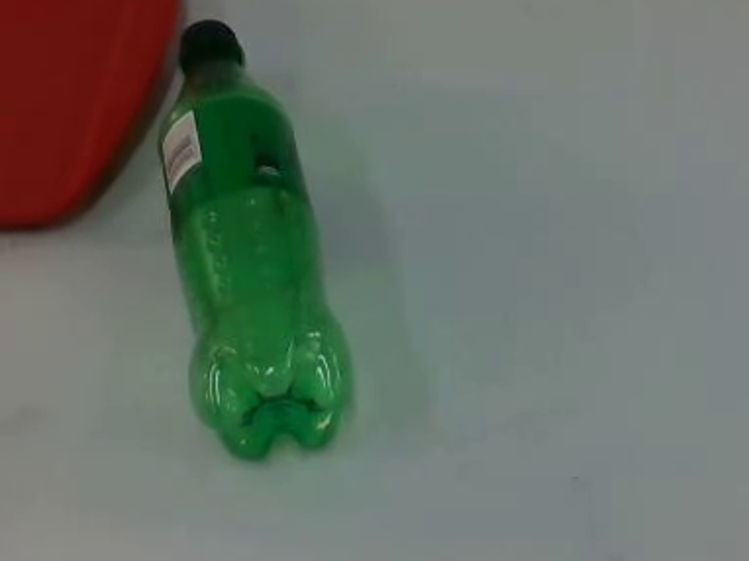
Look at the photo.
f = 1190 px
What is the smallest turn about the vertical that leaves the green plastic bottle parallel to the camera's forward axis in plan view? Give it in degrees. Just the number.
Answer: 8
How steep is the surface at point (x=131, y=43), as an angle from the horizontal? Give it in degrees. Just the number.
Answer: 23
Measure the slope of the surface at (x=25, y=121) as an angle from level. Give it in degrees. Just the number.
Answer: 0
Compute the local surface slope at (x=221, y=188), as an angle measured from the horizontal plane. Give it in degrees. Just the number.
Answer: 16
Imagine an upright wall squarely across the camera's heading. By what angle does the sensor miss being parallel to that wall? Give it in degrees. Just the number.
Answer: 47
